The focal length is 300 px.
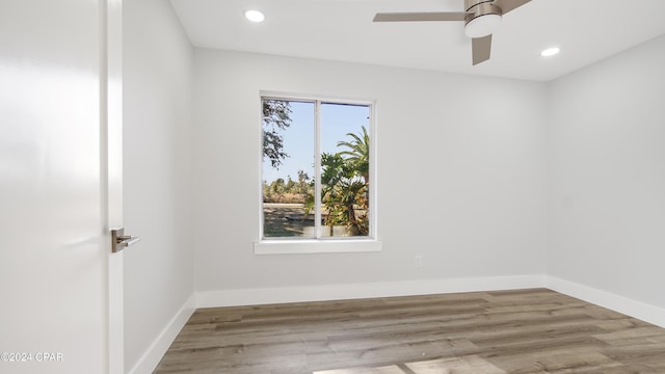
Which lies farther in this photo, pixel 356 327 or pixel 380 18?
pixel 356 327

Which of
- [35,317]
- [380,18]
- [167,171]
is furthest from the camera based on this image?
[167,171]

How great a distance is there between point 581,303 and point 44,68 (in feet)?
14.1

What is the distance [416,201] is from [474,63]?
1487mm

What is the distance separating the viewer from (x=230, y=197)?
2975mm

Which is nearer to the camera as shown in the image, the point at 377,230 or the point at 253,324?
the point at 253,324

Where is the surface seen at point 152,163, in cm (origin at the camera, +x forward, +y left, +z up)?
(190, 114, 15)

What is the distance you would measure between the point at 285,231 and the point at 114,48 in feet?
8.14

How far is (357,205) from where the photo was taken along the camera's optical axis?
3424mm

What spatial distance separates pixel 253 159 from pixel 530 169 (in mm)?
3267

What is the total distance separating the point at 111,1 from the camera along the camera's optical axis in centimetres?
92

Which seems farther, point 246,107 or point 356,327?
point 246,107

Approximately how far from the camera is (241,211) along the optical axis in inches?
118

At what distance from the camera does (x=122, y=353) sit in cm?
101

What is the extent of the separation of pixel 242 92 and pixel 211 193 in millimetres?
1044

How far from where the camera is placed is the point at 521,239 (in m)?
3.63

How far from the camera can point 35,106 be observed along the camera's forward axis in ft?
1.98

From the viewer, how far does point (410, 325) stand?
8.39ft

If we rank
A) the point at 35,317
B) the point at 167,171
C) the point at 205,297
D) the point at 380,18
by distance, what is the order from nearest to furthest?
the point at 35,317 → the point at 380,18 → the point at 167,171 → the point at 205,297

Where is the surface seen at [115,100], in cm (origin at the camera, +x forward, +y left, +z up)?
(94, 68, 27)

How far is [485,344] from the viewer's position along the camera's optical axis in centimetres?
224

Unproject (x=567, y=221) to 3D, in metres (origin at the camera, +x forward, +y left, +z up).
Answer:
(3.46, -2.70, -0.40)

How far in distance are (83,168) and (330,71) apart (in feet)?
9.08
